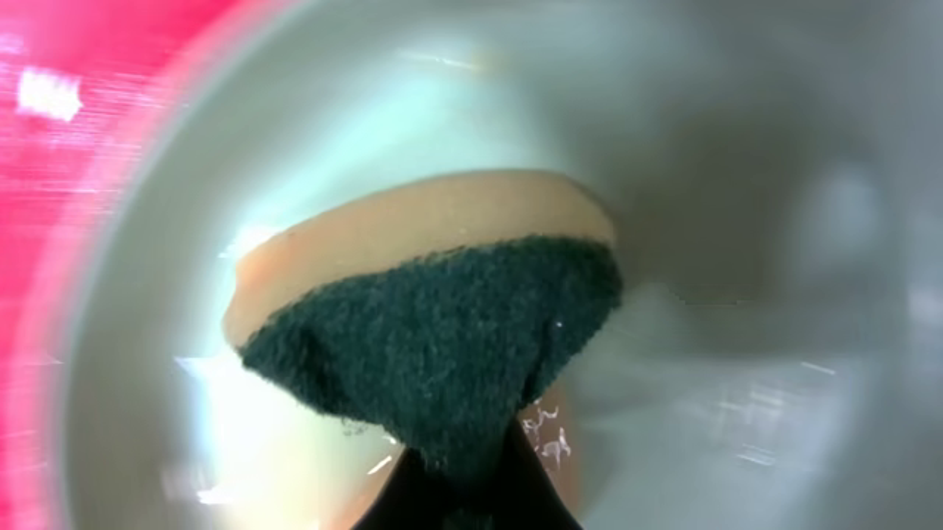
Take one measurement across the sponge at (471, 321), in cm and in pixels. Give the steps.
Real size ≈ 5.3 cm
Edge pixels: (325, 213), (552, 381)
Apparent size = √((552 − 325)² + (381 − 213)²) = 282 px
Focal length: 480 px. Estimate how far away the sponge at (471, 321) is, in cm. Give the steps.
Depth = focal length × real size / apparent size = 480 × 5.3 / 282 = 9.0 cm
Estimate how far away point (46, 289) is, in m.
0.08
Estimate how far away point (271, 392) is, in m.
0.10
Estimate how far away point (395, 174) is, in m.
0.09
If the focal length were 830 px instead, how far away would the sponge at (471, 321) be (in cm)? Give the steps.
Depth = focal length × real size / apparent size = 830 × 5.3 / 282 = 15.6 cm
